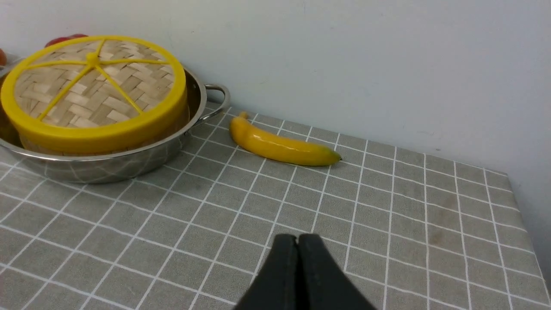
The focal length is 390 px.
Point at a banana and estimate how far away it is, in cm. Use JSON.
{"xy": [286, 150], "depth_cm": 56.6}
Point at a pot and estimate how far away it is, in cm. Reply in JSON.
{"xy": [115, 167], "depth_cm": 46.4}
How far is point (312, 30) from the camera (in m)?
0.570
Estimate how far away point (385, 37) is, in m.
0.554
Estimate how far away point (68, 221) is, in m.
0.451
